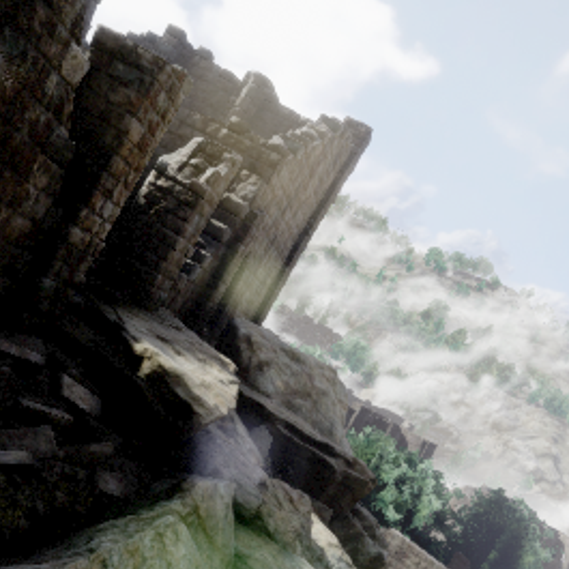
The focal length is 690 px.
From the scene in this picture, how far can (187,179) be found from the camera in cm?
1662

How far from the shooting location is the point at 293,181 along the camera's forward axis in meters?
24.6

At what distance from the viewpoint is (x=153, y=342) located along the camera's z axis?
42.8 feet

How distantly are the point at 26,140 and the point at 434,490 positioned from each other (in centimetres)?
4858

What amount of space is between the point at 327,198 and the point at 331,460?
13.9 m

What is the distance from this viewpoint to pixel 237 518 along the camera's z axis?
12.7 m

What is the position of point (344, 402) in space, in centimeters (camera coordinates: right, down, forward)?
(222, 458, 2581)

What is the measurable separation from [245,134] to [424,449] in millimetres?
55276

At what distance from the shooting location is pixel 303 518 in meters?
13.6

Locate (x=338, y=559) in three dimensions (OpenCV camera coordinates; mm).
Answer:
(1206, 6313, 15151)

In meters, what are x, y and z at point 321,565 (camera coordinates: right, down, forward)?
(0.73, 5.76, 13.48)

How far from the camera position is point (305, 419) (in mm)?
22552

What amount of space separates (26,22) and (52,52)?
2.55 feet

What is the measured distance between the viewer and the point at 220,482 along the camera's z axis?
1101 cm

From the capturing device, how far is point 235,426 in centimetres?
1576

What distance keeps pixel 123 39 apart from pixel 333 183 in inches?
781

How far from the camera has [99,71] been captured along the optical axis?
11.5m

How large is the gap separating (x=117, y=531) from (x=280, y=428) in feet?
40.9
